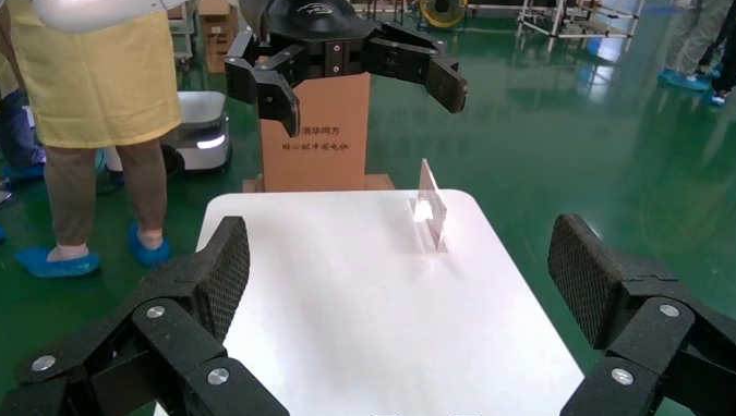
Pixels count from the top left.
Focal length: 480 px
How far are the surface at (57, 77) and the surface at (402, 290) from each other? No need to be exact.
4 ft

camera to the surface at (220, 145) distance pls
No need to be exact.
8 ft

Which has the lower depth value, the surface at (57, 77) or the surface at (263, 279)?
The surface at (263, 279)

